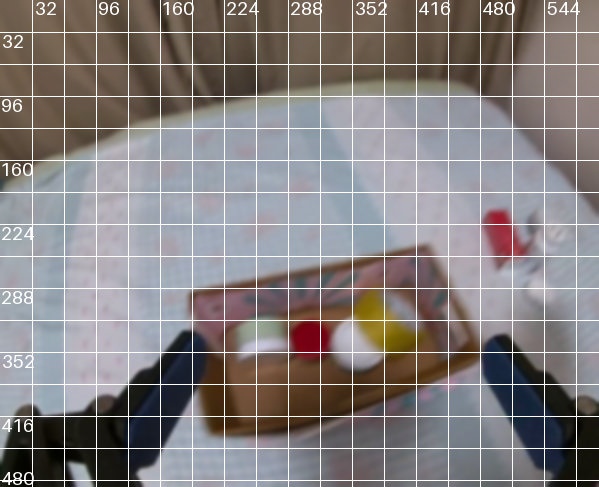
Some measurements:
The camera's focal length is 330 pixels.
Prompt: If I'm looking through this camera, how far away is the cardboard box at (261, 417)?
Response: 39.9 cm.

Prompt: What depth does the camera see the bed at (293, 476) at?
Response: 34.7 cm.

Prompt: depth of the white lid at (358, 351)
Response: 39.5 cm.

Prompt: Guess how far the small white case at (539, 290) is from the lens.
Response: 46.2 cm.

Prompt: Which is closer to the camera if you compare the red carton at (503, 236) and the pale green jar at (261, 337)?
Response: The pale green jar.

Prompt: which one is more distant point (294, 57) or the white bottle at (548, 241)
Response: Point (294, 57).

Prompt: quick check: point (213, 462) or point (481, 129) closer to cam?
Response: Point (213, 462).

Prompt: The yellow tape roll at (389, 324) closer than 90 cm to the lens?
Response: Yep.

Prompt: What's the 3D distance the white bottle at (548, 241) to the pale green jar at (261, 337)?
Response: 47.1 cm.

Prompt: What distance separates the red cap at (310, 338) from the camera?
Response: 42.8 cm.

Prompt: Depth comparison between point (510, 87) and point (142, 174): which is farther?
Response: Point (510, 87).

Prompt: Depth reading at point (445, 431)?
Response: 36.1 cm.

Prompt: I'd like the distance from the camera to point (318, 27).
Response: 71.2 cm.

